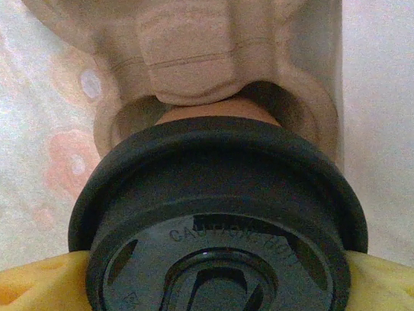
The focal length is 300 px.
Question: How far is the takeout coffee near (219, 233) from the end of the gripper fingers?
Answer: Around 29 millimeters to the takeout coffee near (219, 233).

